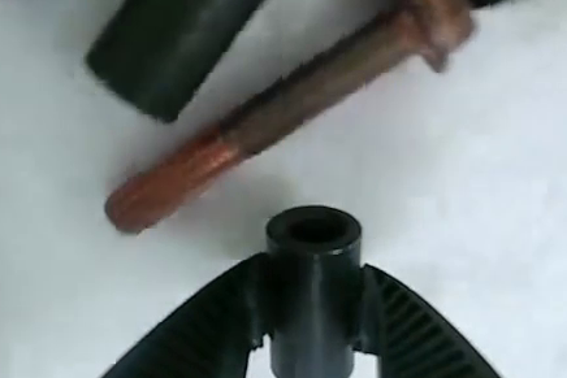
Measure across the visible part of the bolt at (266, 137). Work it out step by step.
Actual size ≈ 7.9 cm
Opposite edges: (130, 232), (467, 0)
Size in the image = sqrt((467 - 130)^2 + (232 - 0)^2) = 409 px
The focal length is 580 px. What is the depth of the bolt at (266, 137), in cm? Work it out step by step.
Distance from the camera = focal length * actual size / size in the image = 580 * 7.9 / 409 = 11.2 cm
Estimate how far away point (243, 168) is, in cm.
12.0
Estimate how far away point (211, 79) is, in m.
0.114
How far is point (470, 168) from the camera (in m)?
0.130
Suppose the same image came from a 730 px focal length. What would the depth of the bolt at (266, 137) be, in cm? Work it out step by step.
Distance from the camera = focal length * actual size / size in the image = 730 * 7.9 / 409 = 14.1 cm
